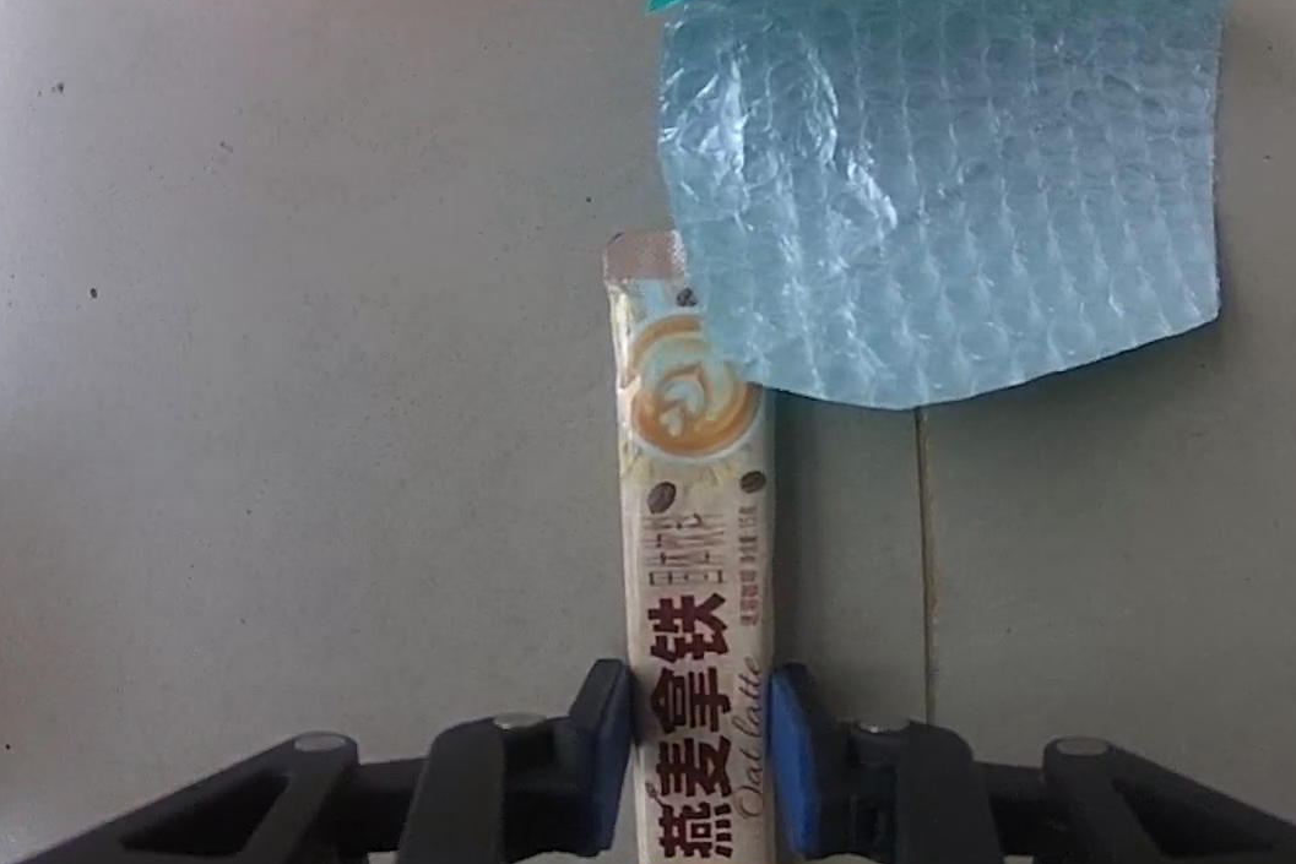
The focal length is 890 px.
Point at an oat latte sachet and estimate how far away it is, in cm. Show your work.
Location: (692, 566)
Opposite edges: (624, 589), (771, 581)
Size in the image = sqrt((771 - 624)^2 + (589 - 581)^2) = 147 px
True size: about 2.3 cm
Depth = focal length * true size / size in the image = 890 * 2.3 / 147 = 13.9 cm
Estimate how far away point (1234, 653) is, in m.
0.172
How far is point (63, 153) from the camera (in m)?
0.151
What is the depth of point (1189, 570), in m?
0.170
